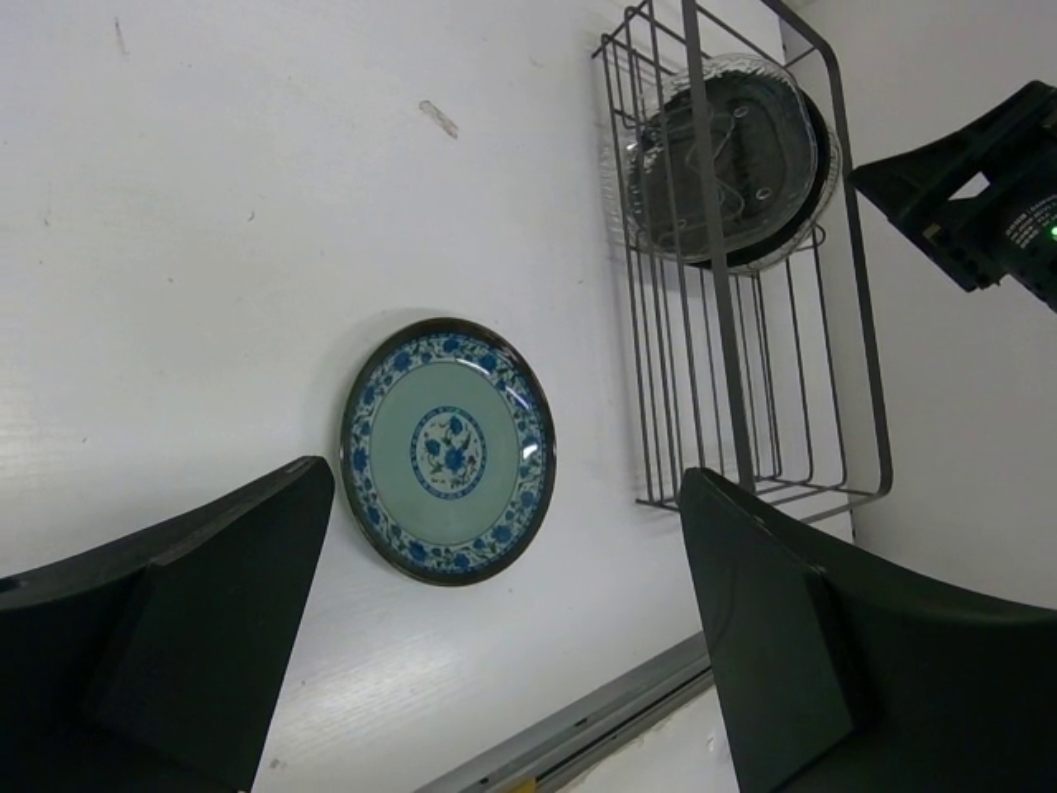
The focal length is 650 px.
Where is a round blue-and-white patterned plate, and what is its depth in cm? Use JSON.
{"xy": [446, 428], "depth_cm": 37.8}
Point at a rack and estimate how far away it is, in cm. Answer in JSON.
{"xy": [768, 359], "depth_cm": 66.6}
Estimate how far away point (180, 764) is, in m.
0.09
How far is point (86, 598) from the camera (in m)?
0.07
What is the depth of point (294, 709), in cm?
30.4
